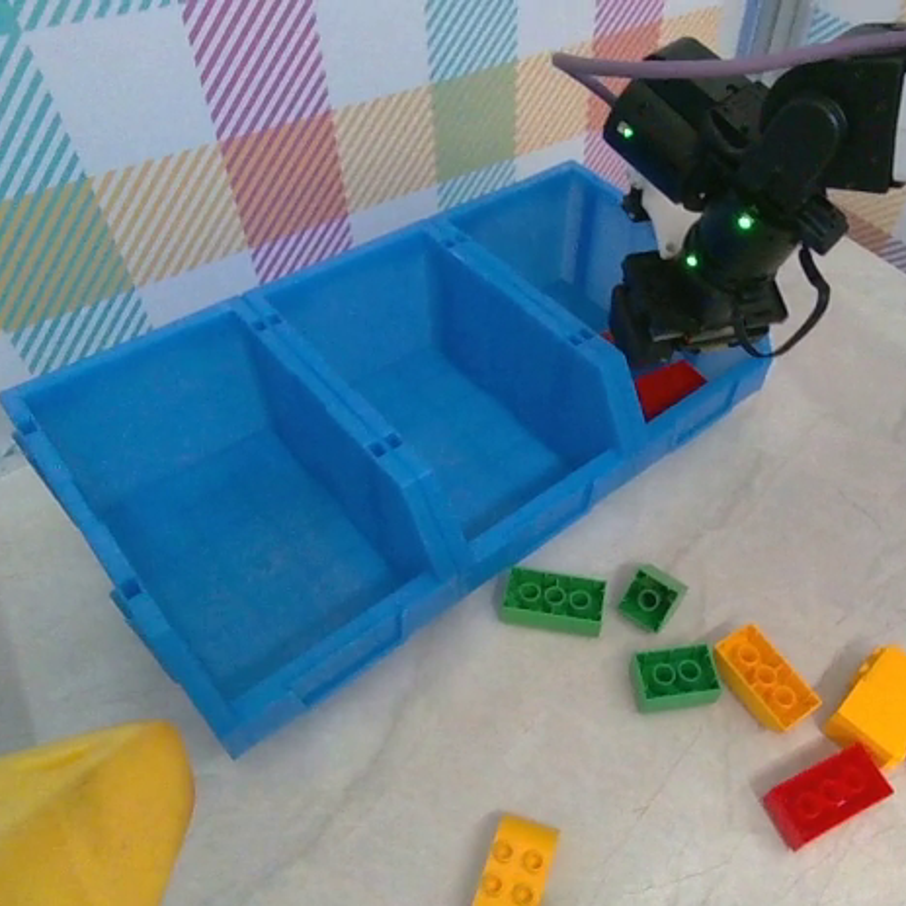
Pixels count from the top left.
Q: If one person said the red lego near (842, 785) is left of the green brick near (674, 678) and another said the green brick near (674, 678) is left of the red lego near (842, 785), which claim would be right, the second claim or the first claim?
A: The second claim.
Q: Would cropping away the right half of this picture keep the green brick near (674, 678) in view?
A: No.
